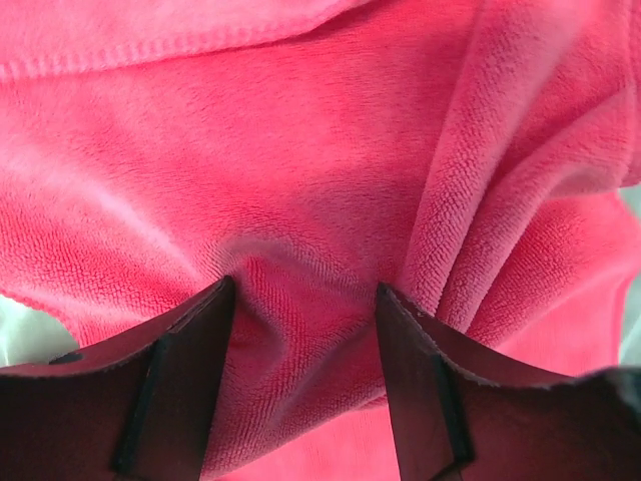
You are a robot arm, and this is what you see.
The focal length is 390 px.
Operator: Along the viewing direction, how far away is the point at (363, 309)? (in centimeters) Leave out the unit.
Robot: 15.1
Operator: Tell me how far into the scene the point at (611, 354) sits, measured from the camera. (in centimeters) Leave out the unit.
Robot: 17.2
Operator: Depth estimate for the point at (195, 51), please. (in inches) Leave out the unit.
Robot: 5.0
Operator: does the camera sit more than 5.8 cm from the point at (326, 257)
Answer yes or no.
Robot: yes
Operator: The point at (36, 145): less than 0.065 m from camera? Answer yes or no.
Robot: no
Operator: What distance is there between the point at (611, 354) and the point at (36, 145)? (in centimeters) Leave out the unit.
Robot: 24.2
